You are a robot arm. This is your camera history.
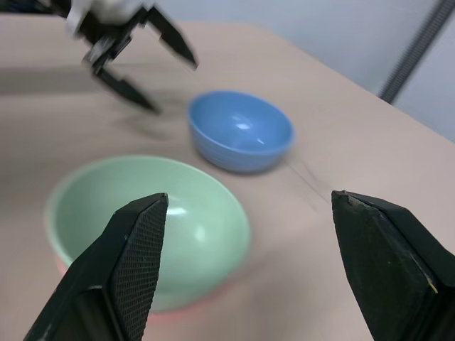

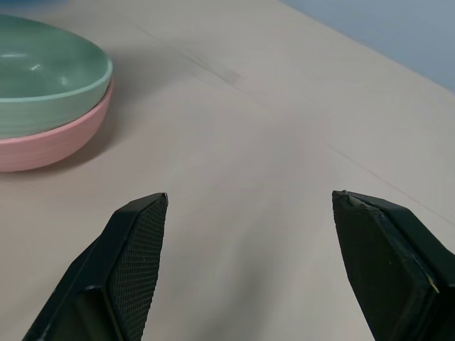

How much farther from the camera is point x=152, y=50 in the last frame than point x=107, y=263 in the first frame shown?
0.300 m
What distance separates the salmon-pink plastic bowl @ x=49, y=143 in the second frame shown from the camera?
0.180 m
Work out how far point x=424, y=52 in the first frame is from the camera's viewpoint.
0.761 m
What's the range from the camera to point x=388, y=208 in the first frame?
0.075 m
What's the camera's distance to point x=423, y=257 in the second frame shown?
0.060 m
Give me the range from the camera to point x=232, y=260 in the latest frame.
0.196 m
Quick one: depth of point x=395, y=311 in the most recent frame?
0.063 m
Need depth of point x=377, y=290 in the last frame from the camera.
0.070 m
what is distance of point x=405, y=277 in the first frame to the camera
0.061 m
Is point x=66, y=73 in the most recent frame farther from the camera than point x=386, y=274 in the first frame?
Yep
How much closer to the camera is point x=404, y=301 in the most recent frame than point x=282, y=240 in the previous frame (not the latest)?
0.215 m
